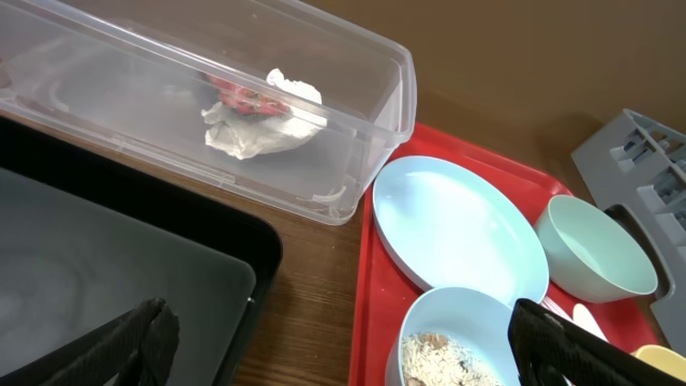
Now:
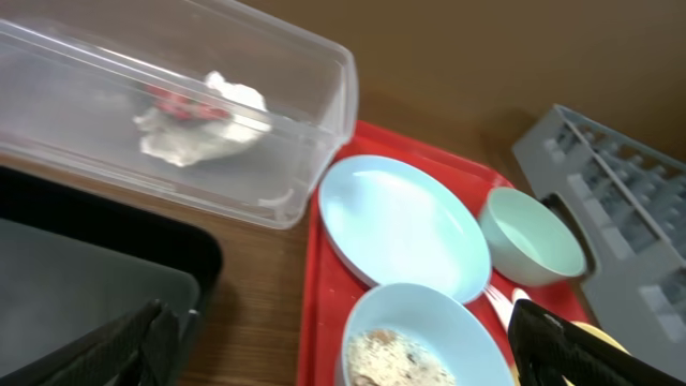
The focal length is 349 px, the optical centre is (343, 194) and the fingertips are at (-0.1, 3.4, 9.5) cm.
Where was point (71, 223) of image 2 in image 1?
[142, 207]
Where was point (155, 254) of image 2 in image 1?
[217, 242]
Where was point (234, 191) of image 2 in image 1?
[289, 185]
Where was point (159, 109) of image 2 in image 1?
[223, 103]
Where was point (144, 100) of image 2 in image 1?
[208, 96]
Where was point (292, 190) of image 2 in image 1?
[344, 187]
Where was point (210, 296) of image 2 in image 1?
[269, 285]
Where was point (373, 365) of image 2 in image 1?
[425, 368]
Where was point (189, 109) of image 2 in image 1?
[251, 104]
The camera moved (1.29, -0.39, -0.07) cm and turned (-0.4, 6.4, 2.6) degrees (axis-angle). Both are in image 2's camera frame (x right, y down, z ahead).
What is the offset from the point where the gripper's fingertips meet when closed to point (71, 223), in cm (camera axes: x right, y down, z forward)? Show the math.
Same point in image 1: (142, 207)
Lens distortion: small, but the parallax is too slight for a reliable depth
Depth ≈ 22.5 cm
Right of the camera ≈ -17.8 cm
Down from the camera ≈ 1.9 cm
From the fingertips = (right, down, depth) - fingertips = (-17.8, 1.9, 22.5) - (-0.1, 3.4, 9.5) = (-17.7, -1.5, 13.0) cm
Would the fingertips close on that exact spot? no
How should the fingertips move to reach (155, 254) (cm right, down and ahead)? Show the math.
Same point in image 1: (217, 242)
Lens distortion: small, but the parallax is too slight for a reliable depth
Depth ≈ 23.6 cm
Right of the camera = (x - centre x) * depth / focal length = (155 - 343) * 23.6 / 349 = -12.7 cm
Down from the camera = (y - centre y) * depth / focal length = (254 - 194) * 23.6 / 349 = 4.1 cm
From the fingertips = (right, down, depth) - fingertips = (-12.7, 4.1, 23.6) - (-0.1, 3.4, 9.5) = (-12.6, 0.7, 14.1) cm
Would the fingertips close on that exact spot? no
